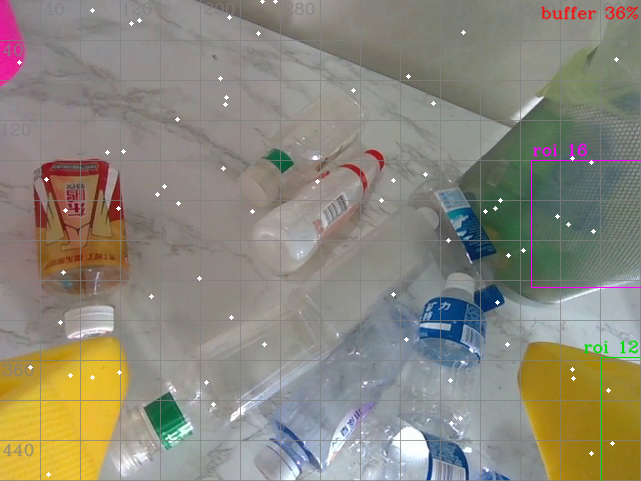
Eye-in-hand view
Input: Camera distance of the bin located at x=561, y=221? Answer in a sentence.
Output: I'd estimate 15.0 in.
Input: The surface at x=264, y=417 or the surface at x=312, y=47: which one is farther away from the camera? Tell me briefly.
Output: The surface at x=312, y=47, by depth.
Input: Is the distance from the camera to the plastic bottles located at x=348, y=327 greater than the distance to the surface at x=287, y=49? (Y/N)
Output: N.
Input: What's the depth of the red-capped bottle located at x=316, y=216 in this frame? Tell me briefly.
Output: 14.1 in, roughly.
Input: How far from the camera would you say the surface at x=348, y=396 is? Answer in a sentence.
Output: It's roughly 12.6 in from the lens.
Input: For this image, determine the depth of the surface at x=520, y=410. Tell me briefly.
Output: About 16.7 in from the camera.
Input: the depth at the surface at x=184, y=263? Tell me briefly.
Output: Close to 13.9 in.
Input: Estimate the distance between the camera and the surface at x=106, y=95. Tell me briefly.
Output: Approximately 15.6 in.
